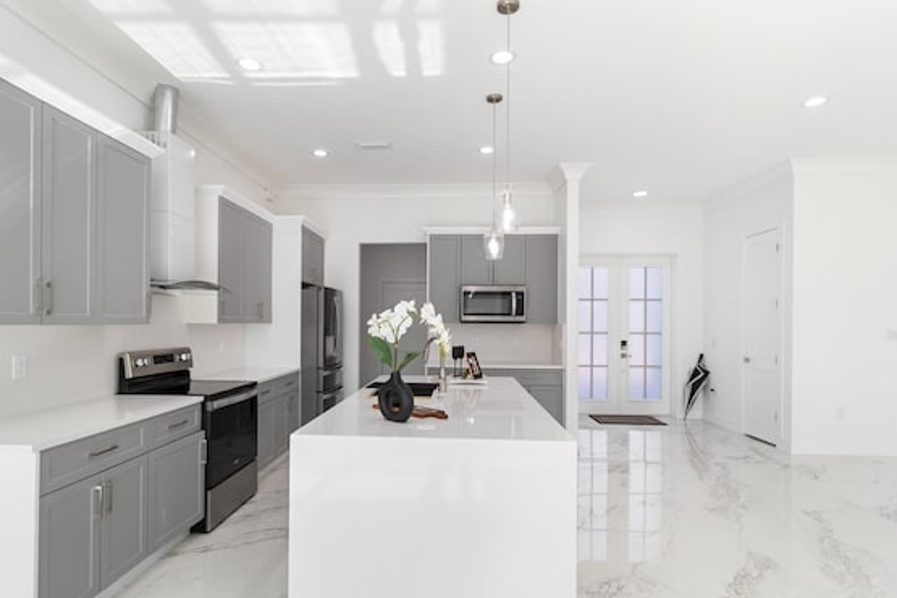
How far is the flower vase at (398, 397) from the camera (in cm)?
228.3
